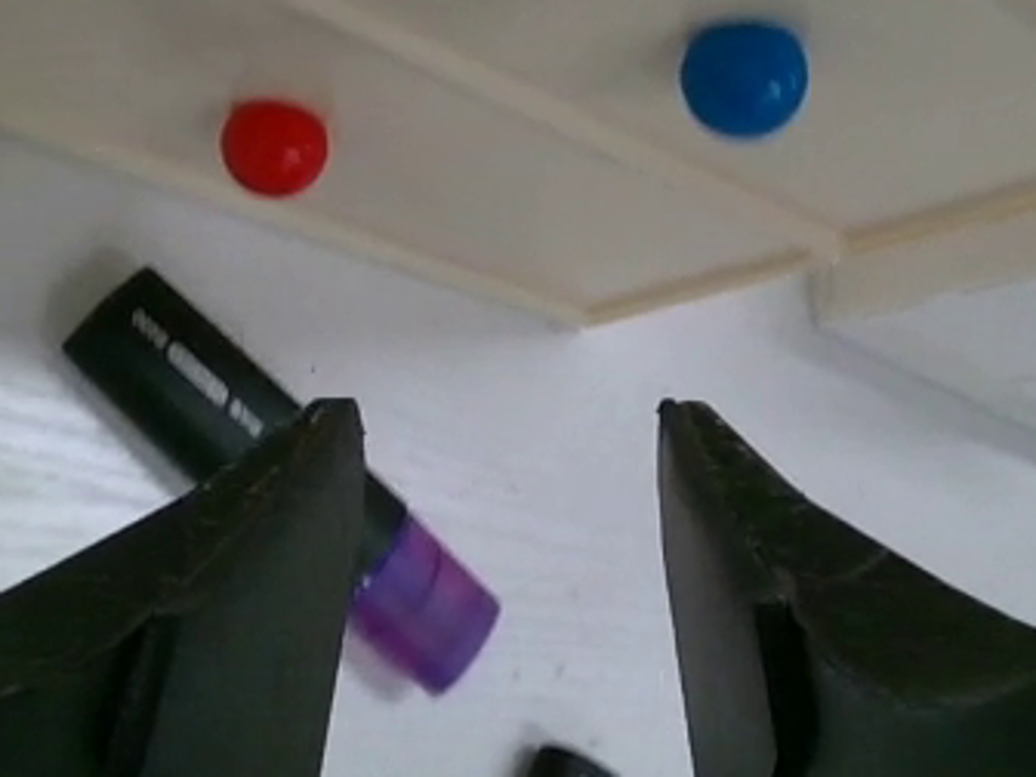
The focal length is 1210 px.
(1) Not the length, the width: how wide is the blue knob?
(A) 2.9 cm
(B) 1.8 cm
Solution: B
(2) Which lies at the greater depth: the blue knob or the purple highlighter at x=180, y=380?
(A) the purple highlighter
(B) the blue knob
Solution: A
